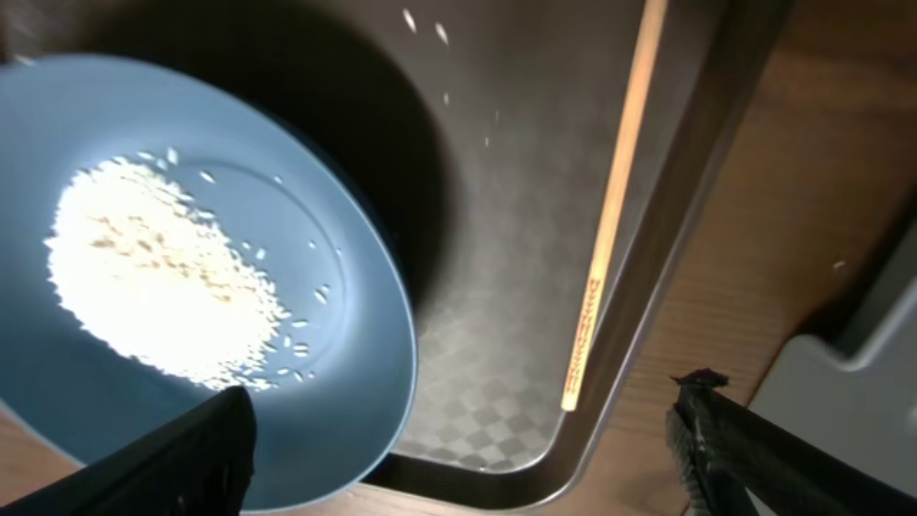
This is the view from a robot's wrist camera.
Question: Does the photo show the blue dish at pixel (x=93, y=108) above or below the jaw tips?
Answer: The blue dish at pixel (x=93, y=108) appears above the jaw tips in the photo.

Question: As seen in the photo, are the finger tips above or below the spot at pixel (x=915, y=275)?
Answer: The finger tips appear below the spot at pixel (x=915, y=275) in the photo.

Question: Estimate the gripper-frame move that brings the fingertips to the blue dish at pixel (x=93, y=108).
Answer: The hand-frame displacement from the fingertips to the blue dish at pixel (x=93, y=108) is 13.4 cm to the left, 5.0 cm up and 10.5 cm forward.

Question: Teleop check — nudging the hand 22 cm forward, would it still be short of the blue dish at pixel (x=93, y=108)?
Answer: No.

